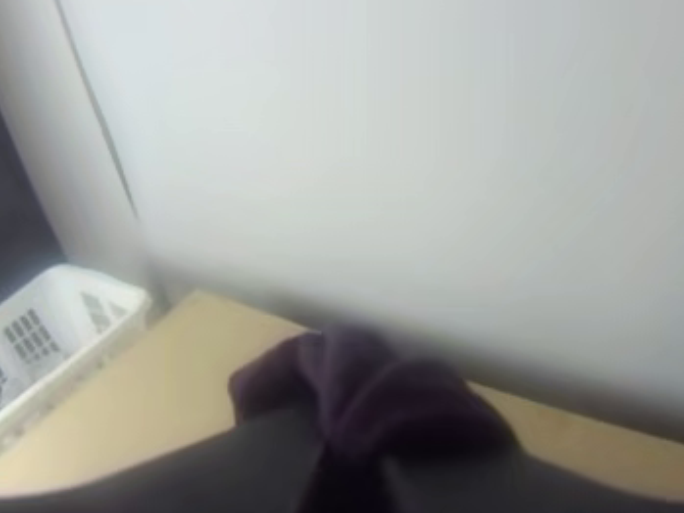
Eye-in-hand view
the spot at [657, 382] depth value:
727 mm
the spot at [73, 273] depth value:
1210 mm
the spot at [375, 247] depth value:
917 mm
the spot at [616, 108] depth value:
584 mm
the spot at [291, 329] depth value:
910 mm
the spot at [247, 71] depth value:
886 mm
